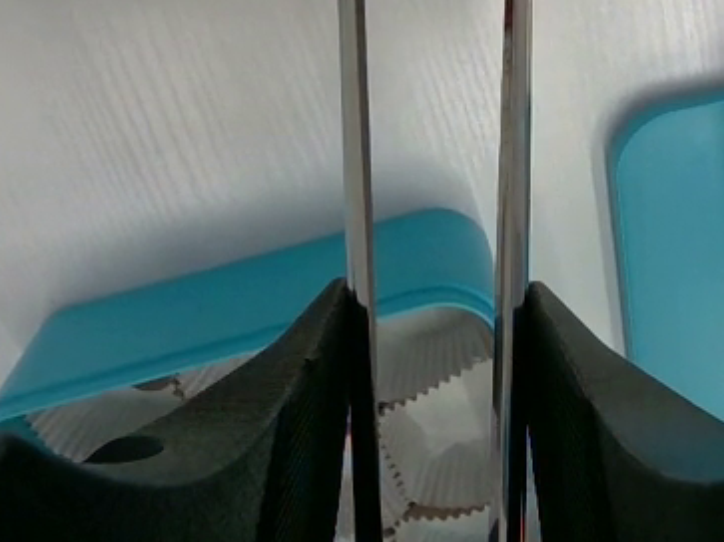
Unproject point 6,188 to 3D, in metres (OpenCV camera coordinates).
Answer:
(-0.125, -0.030, 0.292)

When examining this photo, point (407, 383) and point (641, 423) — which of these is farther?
point (407, 383)

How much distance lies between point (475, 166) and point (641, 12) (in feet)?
0.256

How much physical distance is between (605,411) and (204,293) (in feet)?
0.726

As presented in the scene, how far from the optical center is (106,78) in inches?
10.56

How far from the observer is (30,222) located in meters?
0.299

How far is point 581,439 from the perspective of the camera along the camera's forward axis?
8.9cm

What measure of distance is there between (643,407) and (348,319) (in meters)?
0.056

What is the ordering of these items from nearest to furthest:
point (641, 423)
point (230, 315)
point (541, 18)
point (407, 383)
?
point (641, 423), point (541, 18), point (230, 315), point (407, 383)

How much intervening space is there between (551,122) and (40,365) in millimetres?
196

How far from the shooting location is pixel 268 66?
0.264 m

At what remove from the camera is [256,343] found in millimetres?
254

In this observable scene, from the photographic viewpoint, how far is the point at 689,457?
7.0cm

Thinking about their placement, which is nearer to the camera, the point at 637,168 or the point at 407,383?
the point at 637,168

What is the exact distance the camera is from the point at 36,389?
272mm

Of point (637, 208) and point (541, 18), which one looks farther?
point (637, 208)

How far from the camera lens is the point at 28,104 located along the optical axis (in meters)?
0.274

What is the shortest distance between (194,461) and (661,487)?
3.9 cm

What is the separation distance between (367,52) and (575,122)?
0.253 ft

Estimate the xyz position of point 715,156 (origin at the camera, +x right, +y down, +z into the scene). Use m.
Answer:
(0.130, -0.042, 0.273)

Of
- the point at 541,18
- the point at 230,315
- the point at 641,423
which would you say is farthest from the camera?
the point at 230,315

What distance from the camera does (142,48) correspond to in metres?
0.262

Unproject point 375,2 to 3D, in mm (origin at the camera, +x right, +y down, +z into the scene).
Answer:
(5, -88, 251)
